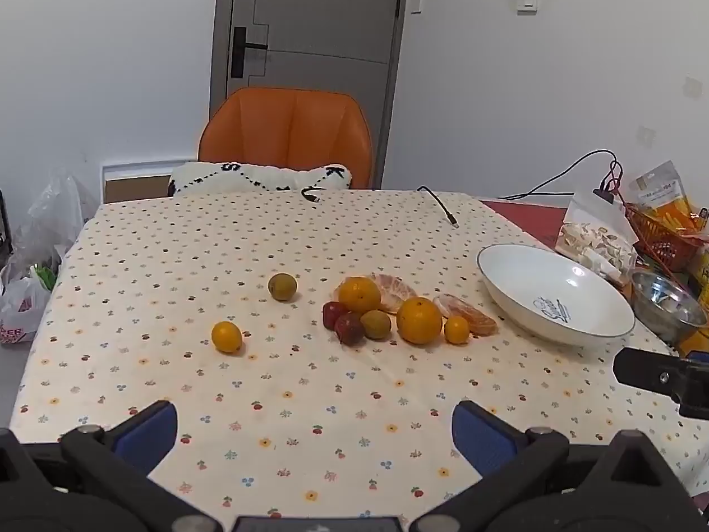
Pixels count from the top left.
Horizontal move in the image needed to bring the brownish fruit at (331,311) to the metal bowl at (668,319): right.
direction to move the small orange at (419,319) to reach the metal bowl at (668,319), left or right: right
